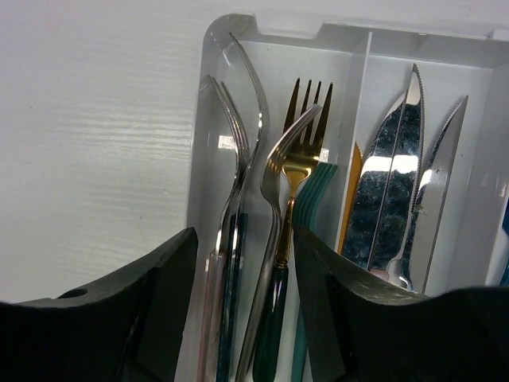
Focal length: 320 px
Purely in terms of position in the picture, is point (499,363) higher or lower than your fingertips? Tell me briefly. In the picture, point (499,363) appears lower than the fingertips.
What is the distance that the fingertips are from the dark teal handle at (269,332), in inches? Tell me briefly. Estimated at 3.1 inches.
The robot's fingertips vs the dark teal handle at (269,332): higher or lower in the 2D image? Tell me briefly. The robot's fingertips are higher in the 2D image.
